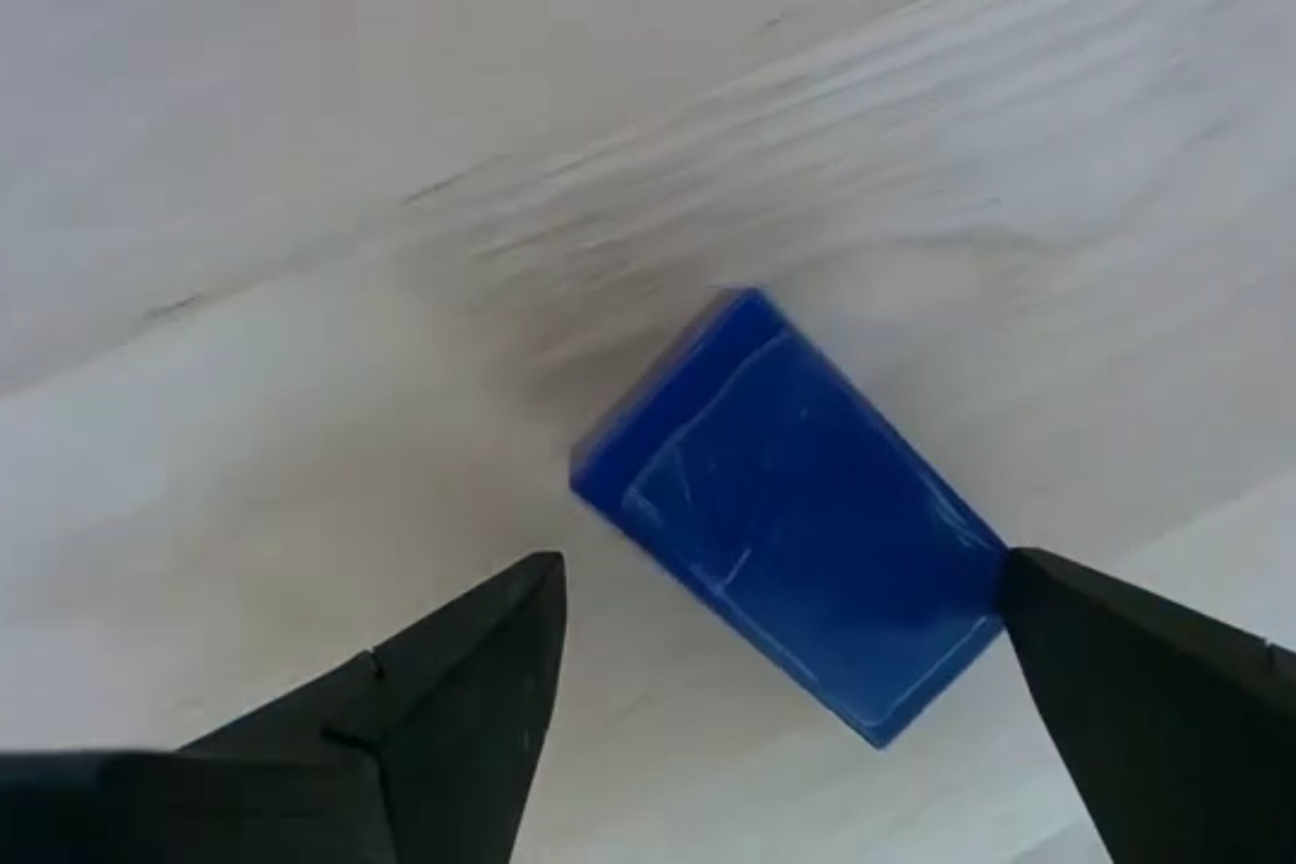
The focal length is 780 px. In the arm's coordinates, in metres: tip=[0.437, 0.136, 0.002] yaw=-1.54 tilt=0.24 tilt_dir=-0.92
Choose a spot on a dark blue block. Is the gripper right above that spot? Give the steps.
Dark blue block: at (788, 538)
Where the gripper would land: (781, 575)
Offset right in the image ≈ -0.002 m
Offset up in the image ≈ 0.009 m
Image right, in the arm's axes = (cos(yaw), sin(yaw)) = (cos(-1.54), sin(-1.54)) = (0.031, -1.000)
Image up, in the arm's axes = (-sin(yaw), cos(yaw)) = (1.000, 0.031)
Move = offset right · image right + offset up · image up = -0.002 · (0.031, -1.000) + 0.009 · (1.000, 0.031) = (0.009, 0.002) m
Goal = tip + move = (0.437, 0.136) + (0.009, 0.002) = (0.446, 0.138) m
Length of the move = √(0.009² + 0.002²) = 0.009 m
Lined up (within 0.02 m)? 0.009 < 0.02, so yes
